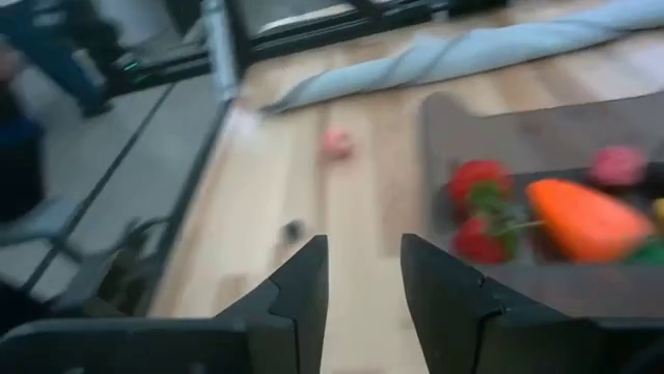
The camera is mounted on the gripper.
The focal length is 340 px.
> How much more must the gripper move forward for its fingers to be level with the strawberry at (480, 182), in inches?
Projected onto the approach axis, the distance from the fingertips to the strawberry at (480, 182) comes to 4.6 in.
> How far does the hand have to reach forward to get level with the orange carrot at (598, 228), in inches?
The forward distance from the fingertips along the approach axis to the orange carrot at (598, 228) is 2.7 in.
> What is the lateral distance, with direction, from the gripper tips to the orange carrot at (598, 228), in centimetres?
To be in line with the orange carrot at (598, 228), the fingertips should slide 13.5 cm to the right.
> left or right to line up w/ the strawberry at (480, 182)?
Aligning the TCP with the strawberry at (480, 182) requires a shift to the right.
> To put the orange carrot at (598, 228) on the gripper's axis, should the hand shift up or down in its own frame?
In the gripper's frame, pointing straight at the orange carrot at (598, 228) requires the gripper to move down.
